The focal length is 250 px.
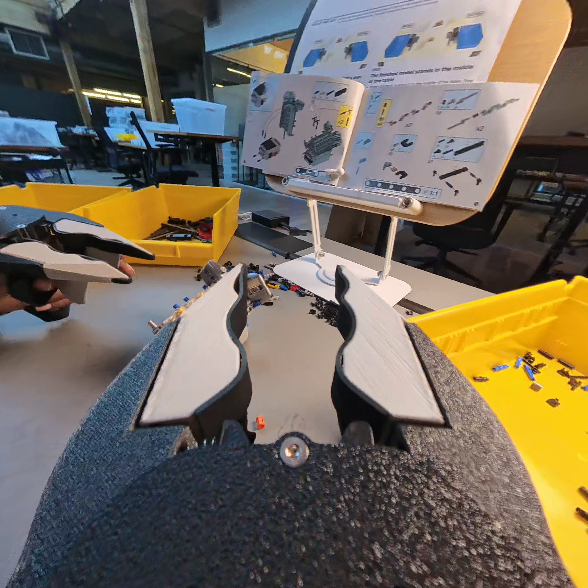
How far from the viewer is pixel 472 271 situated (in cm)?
236.1

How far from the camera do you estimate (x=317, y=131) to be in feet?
1.142

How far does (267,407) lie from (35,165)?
9.264 feet

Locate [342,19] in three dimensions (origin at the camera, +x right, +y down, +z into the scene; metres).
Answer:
(0.070, -0.396, 0.356)

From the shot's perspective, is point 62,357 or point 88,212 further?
point 88,212

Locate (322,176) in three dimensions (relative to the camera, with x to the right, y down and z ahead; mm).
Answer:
(42, -171, 358)

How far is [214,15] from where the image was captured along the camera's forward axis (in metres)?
4.540

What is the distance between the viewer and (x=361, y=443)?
56 millimetres

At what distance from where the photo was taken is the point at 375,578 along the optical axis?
3.7 centimetres

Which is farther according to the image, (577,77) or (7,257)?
(577,77)

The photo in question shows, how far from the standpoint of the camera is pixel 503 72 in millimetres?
257

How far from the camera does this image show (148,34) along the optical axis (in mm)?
4078

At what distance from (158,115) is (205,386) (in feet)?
20.770

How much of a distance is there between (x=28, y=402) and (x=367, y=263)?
53.5 cm

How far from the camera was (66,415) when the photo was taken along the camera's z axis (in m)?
0.215

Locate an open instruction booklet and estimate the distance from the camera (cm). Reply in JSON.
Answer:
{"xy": [382, 137], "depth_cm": 31.8}

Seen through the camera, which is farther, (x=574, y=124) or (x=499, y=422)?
(x=574, y=124)

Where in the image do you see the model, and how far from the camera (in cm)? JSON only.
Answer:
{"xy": [256, 286], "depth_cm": 28.2}

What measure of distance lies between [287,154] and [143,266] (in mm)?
330
